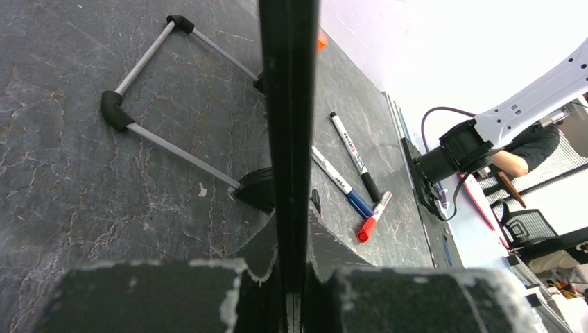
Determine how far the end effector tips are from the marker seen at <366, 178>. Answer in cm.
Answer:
26.5 cm.
